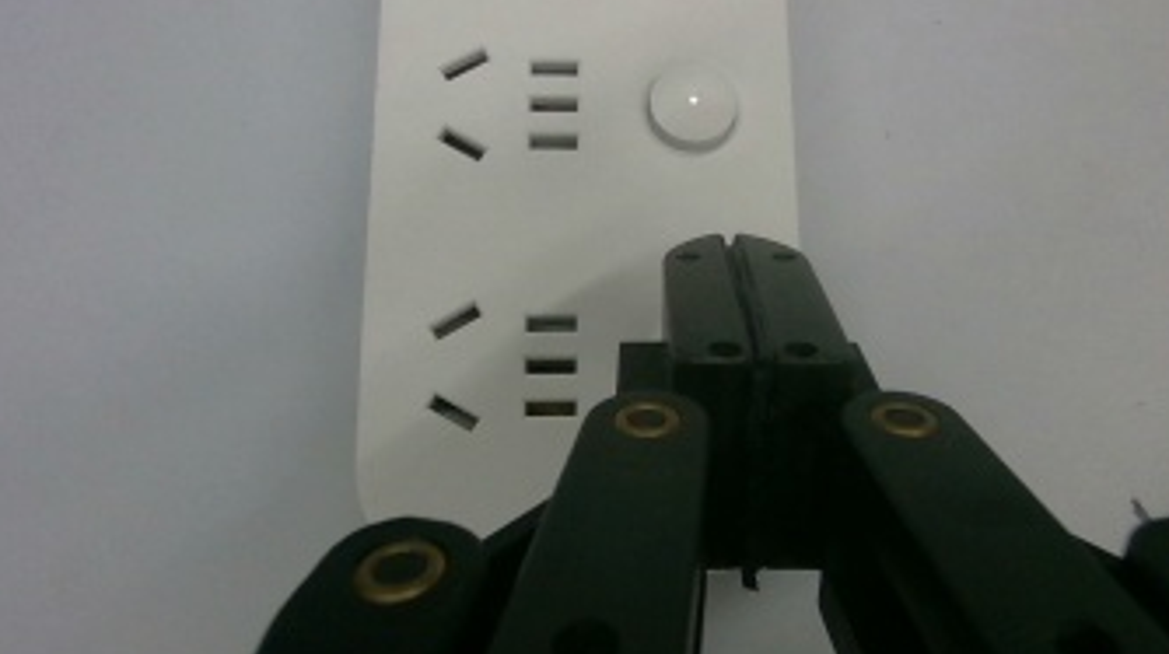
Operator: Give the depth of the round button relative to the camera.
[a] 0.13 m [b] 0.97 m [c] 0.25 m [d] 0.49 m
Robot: a
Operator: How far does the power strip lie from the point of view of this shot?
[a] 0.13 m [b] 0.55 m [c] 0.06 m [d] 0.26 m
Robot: a
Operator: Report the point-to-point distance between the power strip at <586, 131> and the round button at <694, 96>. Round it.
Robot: 0.02 m
